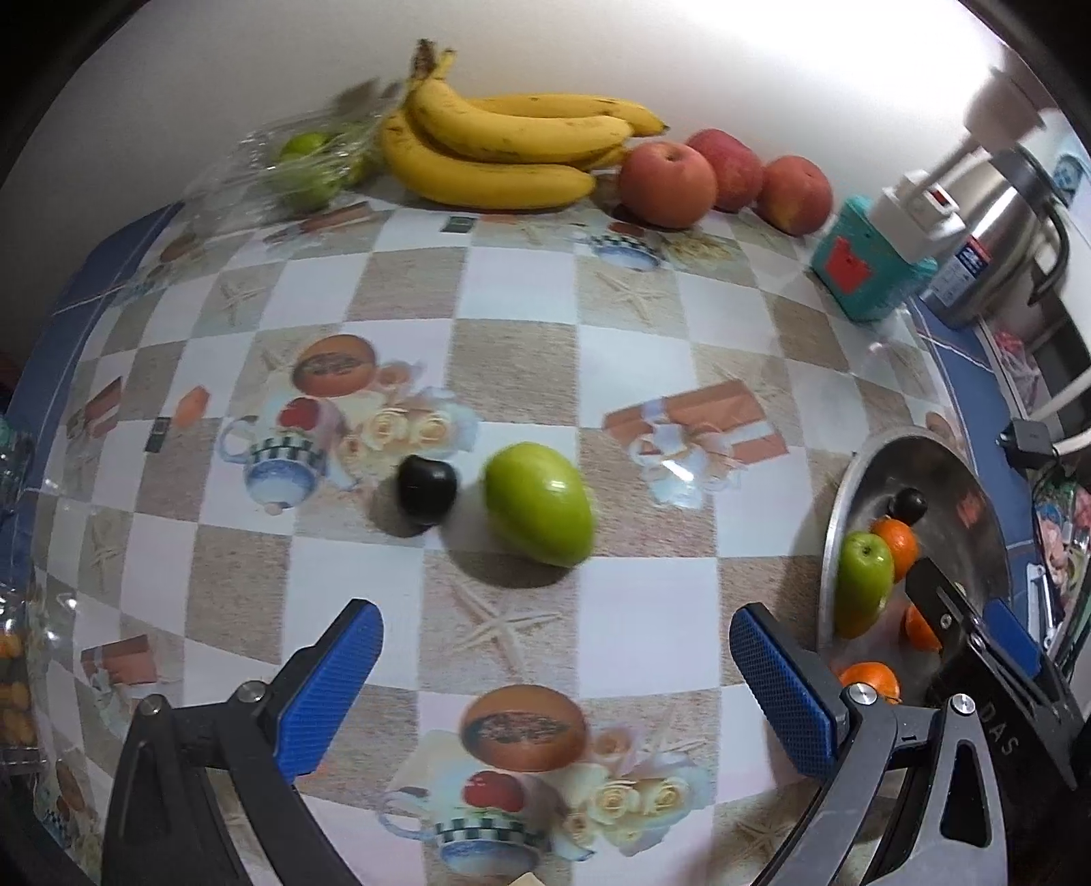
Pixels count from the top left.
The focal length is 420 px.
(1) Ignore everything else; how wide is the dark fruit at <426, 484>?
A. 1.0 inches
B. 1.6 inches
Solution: A
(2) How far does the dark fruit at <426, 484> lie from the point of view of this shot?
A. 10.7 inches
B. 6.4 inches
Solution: B
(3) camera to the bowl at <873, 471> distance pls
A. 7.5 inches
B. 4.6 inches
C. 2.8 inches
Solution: A
